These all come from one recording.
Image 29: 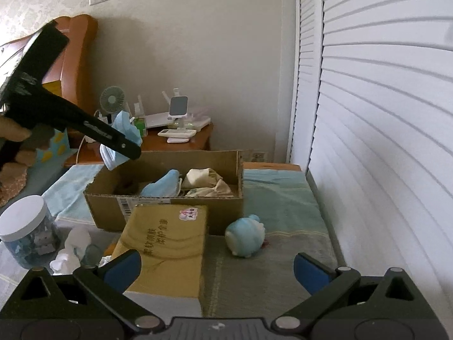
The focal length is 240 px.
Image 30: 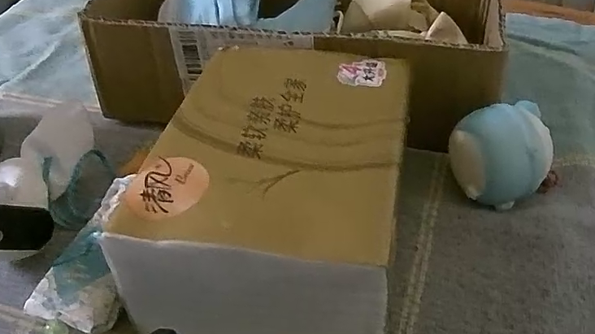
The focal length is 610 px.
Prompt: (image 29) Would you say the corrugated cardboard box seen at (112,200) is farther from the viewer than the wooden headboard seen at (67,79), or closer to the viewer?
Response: closer

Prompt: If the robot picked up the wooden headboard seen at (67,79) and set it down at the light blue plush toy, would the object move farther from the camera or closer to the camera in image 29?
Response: closer

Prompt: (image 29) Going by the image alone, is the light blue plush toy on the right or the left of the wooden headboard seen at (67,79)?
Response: right

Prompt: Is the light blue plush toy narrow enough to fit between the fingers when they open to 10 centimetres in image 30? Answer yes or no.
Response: yes

